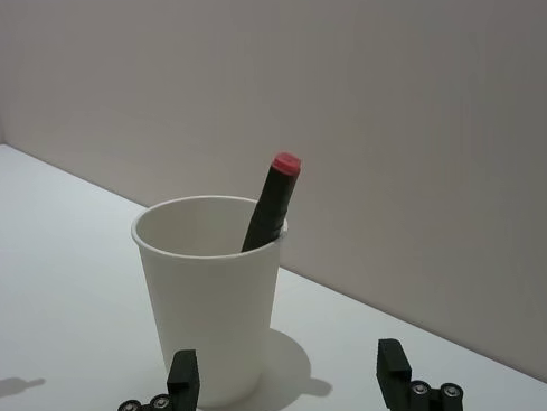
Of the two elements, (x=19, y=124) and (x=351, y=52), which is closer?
(x=351, y=52)

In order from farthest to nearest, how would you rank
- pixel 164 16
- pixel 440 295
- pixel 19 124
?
pixel 19 124
pixel 164 16
pixel 440 295

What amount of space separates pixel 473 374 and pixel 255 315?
0.521 feet

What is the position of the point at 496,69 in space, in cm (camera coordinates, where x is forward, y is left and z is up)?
(25.1, -12.6, 7.7)

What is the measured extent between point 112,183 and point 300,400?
17.25 inches

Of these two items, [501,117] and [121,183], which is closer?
[501,117]

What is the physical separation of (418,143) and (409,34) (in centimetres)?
6.9

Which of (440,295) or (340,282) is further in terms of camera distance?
(340,282)

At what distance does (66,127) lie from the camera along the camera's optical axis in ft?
2.128

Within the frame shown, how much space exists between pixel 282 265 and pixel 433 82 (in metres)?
0.224

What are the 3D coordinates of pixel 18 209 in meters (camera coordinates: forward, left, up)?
(0.541, 0.313, -0.006)

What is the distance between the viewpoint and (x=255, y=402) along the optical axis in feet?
0.878

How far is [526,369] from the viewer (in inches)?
11.29

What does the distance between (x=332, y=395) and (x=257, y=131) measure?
0.233m

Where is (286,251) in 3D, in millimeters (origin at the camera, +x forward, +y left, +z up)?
(421, -13, -44)

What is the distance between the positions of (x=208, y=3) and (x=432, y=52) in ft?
0.709

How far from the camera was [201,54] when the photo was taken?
0.424 meters

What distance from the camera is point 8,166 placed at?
70.0 centimetres

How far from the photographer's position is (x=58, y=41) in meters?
0.593

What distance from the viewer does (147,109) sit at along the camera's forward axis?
0.509 metres

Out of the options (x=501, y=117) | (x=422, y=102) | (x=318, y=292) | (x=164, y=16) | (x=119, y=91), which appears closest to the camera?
(x=501, y=117)

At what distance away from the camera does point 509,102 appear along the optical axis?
25.1 cm

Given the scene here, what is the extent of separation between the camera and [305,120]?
1.179 ft
